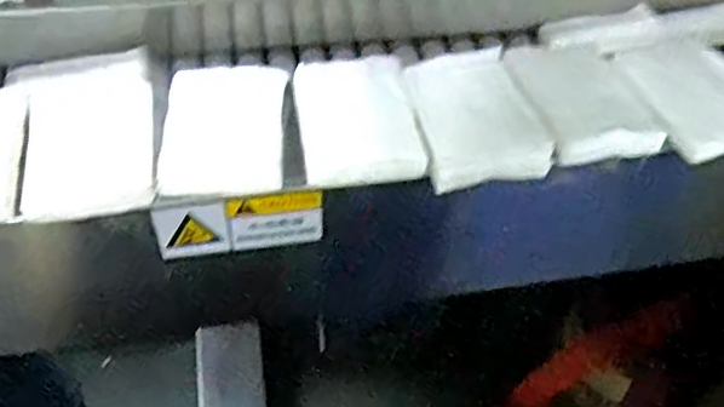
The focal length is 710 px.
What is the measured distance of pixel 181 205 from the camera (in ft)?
1.392

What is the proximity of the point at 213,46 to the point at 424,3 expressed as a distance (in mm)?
193

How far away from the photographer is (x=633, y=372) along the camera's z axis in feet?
3.669

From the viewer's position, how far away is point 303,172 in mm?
435

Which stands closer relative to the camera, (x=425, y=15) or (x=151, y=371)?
(x=425, y=15)

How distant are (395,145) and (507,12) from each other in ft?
0.885

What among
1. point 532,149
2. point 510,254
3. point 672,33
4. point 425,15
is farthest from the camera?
point 510,254

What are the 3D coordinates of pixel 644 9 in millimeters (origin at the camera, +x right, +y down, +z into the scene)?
(250, -172, 627)

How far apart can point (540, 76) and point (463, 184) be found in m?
0.104

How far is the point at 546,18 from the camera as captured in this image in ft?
2.042

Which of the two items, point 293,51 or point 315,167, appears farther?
point 293,51

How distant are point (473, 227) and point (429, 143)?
0.731m

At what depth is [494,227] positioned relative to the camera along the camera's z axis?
112.1cm

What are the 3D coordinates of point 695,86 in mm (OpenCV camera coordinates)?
(221, -77, 471)

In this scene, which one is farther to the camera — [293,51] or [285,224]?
[293,51]

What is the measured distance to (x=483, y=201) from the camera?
112.9cm

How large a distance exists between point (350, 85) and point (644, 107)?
0.633 ft

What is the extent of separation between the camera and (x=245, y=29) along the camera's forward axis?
62.7cm

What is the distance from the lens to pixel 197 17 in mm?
619

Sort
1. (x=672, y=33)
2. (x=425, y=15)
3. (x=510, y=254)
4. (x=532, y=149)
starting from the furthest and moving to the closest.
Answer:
(x=510, y=254) → (x=425, y=15) → (x=672, y=33) → (x=532, y=149)

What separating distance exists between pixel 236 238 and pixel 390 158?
0.374 feet

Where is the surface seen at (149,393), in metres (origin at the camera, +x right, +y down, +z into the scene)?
(-0.350, 0.312, 1.168)

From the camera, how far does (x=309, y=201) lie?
43.9cm
